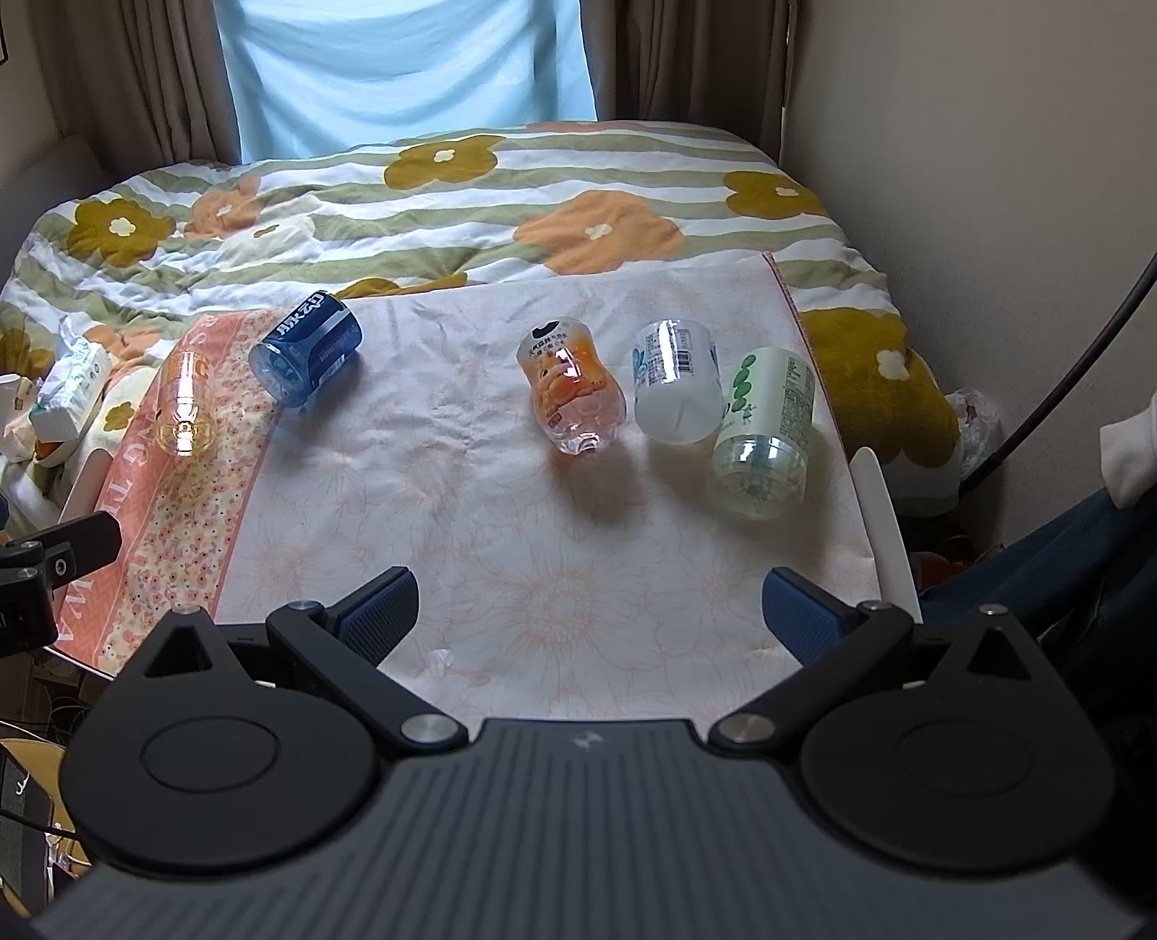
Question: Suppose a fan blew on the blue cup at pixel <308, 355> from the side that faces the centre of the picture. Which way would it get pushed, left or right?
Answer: Left.

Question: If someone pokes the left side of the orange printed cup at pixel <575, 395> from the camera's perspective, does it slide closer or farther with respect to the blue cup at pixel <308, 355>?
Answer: Farther.

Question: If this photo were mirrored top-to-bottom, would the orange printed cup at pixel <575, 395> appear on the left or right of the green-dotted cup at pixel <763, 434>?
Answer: Left.

